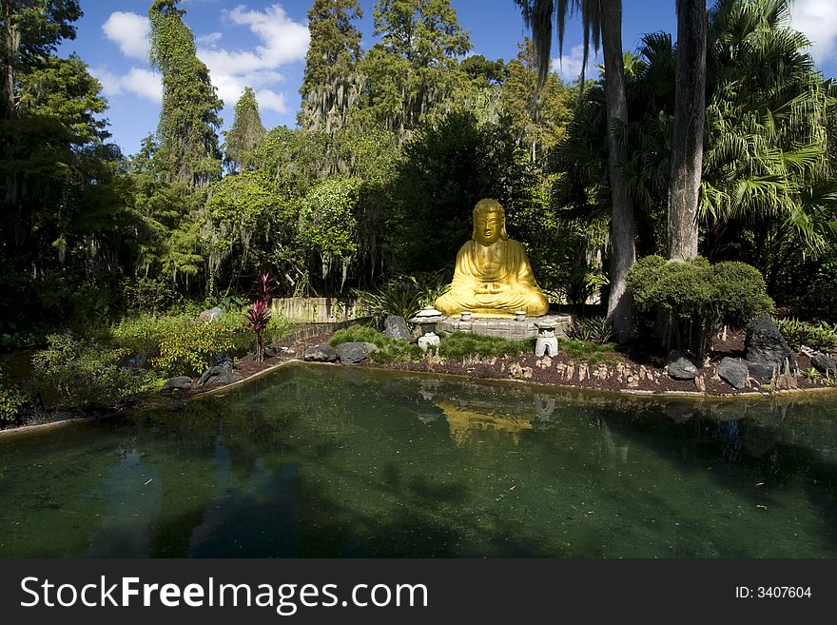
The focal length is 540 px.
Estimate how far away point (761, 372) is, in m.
7.164
